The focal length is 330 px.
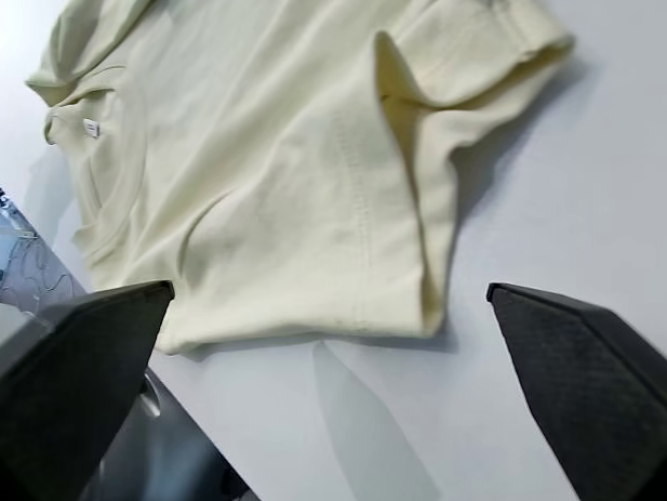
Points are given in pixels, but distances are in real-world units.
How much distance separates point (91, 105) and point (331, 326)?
32.5 cm

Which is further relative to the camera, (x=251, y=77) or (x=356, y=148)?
(x=251, y=77)

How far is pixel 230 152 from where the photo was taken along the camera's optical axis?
0.195 m

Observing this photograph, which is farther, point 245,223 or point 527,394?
point 245,223

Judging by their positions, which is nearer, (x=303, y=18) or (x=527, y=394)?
(x=527, y=394)

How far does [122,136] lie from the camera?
269 millimetres

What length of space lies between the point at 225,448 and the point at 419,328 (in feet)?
0.438

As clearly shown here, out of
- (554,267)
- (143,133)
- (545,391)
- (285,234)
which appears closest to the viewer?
(545,391)

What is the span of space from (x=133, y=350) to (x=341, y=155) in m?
0.102

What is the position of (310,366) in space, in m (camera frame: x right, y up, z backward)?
(-0.010, -0.053, -0.148)

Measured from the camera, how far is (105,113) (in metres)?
0.292

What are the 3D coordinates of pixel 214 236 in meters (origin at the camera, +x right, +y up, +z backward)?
(-0.065, 0.007, -0.179)

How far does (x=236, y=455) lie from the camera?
16.9cm

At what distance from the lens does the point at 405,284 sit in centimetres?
12.1

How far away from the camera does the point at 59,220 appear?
312 mm

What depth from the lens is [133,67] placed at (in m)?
0.277

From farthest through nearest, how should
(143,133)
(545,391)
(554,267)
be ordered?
(143,133) > (554,267) > (545,391)

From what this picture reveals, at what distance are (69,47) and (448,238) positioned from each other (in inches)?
15.74

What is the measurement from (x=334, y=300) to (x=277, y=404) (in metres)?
0.064

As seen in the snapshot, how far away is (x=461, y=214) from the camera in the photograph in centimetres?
11.8

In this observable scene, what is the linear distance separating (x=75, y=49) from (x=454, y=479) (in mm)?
447

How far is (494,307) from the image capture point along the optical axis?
0.091 meters

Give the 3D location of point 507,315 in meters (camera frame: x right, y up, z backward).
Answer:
(0.046, -0.017, -0.086)
